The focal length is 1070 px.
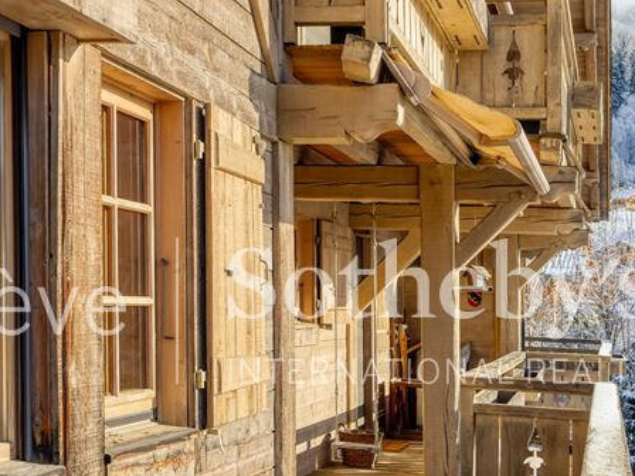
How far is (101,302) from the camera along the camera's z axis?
3.26 m

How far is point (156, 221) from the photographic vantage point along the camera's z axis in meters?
4.05

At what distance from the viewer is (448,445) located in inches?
300

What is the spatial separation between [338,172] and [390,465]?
3595 millimetres

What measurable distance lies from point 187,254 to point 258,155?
3.02ft

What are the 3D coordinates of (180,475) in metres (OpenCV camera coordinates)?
(-0.50, 0.88, 3.90)

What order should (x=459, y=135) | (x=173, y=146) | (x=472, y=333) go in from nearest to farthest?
(x=173, y=146)
(x=459, y=135)
(x=472, y=333)

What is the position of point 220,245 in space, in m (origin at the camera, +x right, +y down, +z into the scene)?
(-0.39, 0.03, 4.30)

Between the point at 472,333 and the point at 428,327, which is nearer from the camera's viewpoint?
the point at 428,327

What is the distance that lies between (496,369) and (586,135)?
7.45 feet

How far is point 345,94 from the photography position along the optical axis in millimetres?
5075

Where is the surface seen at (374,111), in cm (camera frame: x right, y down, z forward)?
(26, -58, 500)

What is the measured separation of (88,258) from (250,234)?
1620 millimetres

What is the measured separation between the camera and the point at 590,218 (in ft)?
55.7

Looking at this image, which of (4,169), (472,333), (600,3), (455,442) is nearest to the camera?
(4,169)

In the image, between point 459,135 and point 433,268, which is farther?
point 433,268

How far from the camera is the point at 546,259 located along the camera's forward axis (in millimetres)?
17642

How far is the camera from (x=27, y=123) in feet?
9.73

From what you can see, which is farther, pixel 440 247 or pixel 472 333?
pixel 472 333

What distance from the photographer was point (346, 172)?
778cm

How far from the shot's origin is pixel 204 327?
4167 millimetres

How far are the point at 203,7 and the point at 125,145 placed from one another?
72 centimetres

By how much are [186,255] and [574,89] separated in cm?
548
